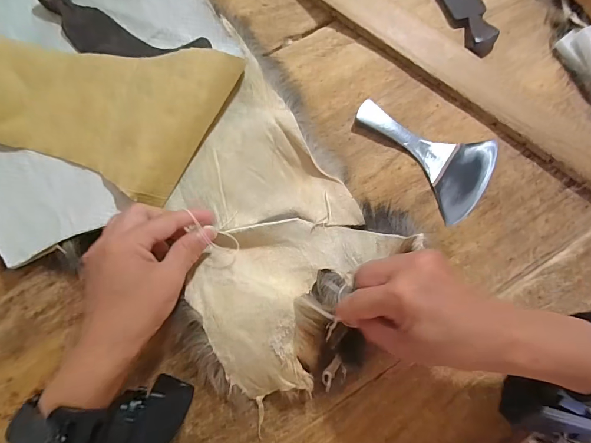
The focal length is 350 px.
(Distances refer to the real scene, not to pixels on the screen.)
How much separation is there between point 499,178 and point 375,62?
167mm

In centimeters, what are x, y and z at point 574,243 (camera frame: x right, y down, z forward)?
(26.6, 2.1, 30.8)

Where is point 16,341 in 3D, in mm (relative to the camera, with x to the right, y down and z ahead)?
(-230, 100, 319)

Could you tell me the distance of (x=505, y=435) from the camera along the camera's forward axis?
0.923ft

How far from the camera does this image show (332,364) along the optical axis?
0.287m

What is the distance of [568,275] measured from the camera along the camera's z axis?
0.303 meters

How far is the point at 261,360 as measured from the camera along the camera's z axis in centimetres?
28.5

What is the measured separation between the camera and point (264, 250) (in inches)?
12.13

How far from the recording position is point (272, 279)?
296 millimetres

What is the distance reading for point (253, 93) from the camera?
32.8 cm

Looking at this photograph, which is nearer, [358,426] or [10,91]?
[358,426]

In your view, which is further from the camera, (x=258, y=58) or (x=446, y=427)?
(x=258, y=58)

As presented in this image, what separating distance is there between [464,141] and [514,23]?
14.5 cm

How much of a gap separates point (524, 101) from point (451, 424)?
304 millimetres

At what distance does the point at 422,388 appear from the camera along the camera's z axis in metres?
0.295

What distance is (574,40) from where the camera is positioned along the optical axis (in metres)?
0.316

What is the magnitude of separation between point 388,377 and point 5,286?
1.104 feet

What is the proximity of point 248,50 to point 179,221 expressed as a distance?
177 millimetres

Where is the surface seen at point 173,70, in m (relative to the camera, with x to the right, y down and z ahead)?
(-0.099, -0.124, 0.301)

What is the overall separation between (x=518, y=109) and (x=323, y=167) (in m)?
0.197

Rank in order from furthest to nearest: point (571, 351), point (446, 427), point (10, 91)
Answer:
point (10, 91) > point (446, 427) > point (571, 351)

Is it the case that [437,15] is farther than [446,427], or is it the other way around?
[437,15]

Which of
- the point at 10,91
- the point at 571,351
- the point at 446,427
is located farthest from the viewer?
the point at 10,91
